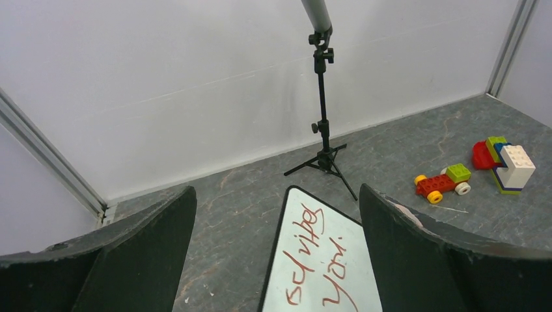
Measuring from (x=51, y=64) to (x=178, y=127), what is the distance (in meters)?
0.264

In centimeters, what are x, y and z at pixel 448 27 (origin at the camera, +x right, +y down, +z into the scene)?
(41.8, -32.3, 69.5)

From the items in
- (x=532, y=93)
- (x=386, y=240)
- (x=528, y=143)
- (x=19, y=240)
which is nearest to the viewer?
(x=386, y=240)

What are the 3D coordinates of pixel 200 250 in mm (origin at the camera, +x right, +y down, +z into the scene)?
(-166, 196, 586)

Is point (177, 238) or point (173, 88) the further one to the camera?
point (173, 88)

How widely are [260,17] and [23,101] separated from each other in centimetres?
50.6

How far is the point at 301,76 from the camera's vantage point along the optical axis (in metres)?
0.682

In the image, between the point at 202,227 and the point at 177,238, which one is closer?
the point at 177,238

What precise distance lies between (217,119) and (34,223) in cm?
42.4

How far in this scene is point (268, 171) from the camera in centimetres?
72.9

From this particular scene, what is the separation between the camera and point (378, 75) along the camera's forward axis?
2.392ft

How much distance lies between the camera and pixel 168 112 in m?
0.651

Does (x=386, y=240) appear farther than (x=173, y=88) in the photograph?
No

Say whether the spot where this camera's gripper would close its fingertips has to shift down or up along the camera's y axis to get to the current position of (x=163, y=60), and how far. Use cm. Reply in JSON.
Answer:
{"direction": "up", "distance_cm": 21.9}

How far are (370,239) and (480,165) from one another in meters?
0.627

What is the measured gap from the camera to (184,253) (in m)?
0.131

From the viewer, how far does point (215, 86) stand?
641 mm

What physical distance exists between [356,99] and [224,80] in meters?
0.352

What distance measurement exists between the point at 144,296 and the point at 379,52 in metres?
0.732

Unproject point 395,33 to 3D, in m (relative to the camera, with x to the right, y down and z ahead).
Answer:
(0.276, -0.297, 0.672)

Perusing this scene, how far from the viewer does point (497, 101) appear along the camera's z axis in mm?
791

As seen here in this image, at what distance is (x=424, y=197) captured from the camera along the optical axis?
1.951 feet

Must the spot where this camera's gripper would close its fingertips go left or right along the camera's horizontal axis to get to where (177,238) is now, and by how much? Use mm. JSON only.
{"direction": "left", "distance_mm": 43}

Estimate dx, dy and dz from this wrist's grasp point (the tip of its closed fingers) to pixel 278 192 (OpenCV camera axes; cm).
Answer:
(-0.2, 6.7, 52.1)

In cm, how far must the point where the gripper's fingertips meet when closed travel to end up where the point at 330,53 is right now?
39.7

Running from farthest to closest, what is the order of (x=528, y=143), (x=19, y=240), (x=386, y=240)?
1. (x=528, y=143)
2. (x=19, y=240)
3. (x=386, y=240)

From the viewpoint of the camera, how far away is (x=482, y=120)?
0.744 metres
